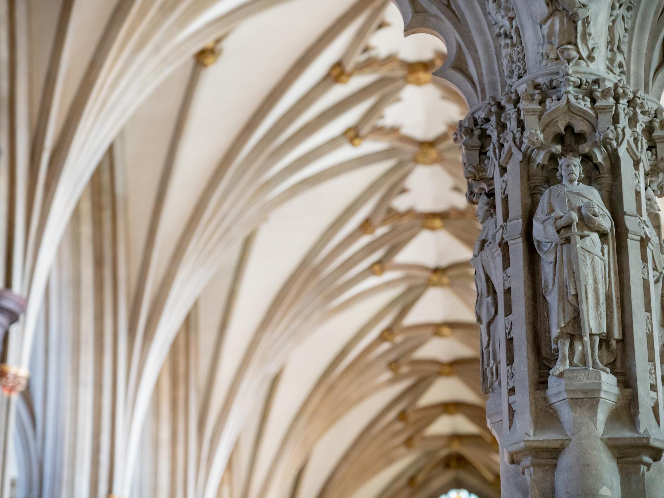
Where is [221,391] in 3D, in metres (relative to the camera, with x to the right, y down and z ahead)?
(-1.90, 2.44, 19.32)

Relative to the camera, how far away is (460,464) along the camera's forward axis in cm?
3242

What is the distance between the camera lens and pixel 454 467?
32.3 metres

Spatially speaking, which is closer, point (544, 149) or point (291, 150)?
point (544, 149)

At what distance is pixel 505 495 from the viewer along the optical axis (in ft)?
19.1

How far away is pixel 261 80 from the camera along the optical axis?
15.4 metres

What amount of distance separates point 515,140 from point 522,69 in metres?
0.42

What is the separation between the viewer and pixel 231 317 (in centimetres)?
1915

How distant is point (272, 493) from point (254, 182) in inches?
363

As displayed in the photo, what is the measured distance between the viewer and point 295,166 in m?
16.8

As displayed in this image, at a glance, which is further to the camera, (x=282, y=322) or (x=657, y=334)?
(x=282, y=322)

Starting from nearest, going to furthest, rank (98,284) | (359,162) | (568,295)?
(568,295), (98,284), (359,162)

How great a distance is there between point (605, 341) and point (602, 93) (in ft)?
4.11

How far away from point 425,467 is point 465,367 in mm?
6402

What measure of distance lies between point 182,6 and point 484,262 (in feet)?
25.7

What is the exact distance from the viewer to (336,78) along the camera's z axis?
1559cm

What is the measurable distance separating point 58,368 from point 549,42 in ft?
33.9

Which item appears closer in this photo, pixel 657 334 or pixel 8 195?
pixel 657 334

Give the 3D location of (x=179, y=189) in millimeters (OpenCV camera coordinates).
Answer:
(-2139, -836, 15831)

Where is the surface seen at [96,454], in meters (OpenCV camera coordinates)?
(-3.01, 2.64, 14.41)

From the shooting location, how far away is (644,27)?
20.1 ft

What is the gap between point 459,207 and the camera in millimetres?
20099

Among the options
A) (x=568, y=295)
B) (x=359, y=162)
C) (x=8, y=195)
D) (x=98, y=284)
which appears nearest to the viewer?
(x=568, y=295)
